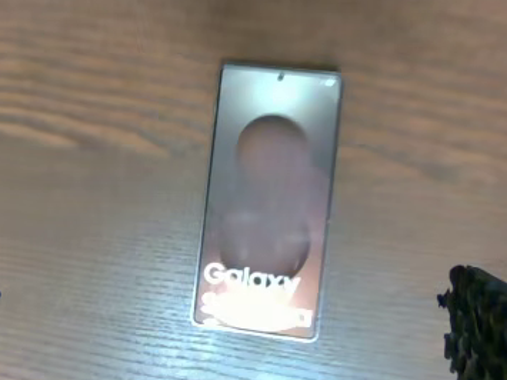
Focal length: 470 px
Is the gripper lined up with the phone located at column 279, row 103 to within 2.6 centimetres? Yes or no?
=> No
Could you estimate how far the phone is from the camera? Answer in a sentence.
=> From the viewpoint of this photo, the phone is 28.7 centimetres away.
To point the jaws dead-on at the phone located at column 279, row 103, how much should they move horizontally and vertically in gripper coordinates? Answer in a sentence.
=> The in-plane displacement from the gripper axis to the phone located at column 279, row 103 amounts to 3.0 centimetres to the right and 4.1 centimetres down.
